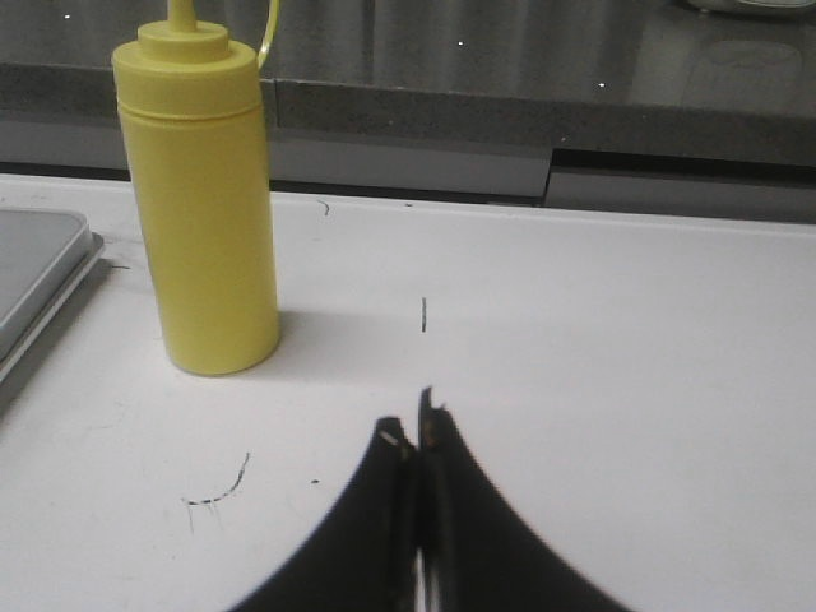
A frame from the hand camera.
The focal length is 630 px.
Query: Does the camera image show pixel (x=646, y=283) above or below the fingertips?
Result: above
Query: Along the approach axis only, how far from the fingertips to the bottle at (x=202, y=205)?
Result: 0.182 meters
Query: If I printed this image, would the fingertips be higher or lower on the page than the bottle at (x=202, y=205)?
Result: lower
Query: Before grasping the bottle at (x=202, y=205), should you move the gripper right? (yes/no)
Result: no
